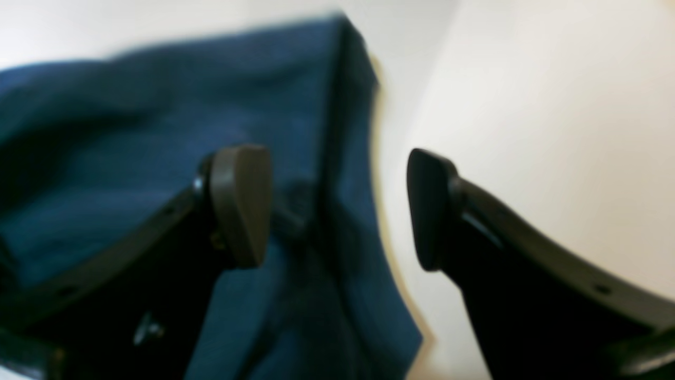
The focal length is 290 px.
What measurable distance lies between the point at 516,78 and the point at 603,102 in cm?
7.0

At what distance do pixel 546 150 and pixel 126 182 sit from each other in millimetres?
226

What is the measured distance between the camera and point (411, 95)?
16.3cm

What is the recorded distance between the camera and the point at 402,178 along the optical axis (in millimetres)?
157

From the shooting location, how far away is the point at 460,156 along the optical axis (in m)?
0.166

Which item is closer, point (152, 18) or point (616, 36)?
point (152, 18)

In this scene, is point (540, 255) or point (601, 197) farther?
point (601, 197)

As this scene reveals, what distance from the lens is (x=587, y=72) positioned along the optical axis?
7.55 inches

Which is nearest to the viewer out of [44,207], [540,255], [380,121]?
[540,255]

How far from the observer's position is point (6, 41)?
0.401 feet

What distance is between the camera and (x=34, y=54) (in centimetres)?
12.4

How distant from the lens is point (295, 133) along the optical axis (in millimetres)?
130

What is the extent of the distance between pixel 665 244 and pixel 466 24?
203 millimetres

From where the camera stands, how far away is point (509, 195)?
171 millimetres

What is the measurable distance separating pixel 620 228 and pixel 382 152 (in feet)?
0.561

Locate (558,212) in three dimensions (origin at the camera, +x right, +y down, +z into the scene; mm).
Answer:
(136, 14, 177)

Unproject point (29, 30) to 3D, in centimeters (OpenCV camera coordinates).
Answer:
(-13.7, -7.1, 12.5)

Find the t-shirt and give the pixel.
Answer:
[132,132]
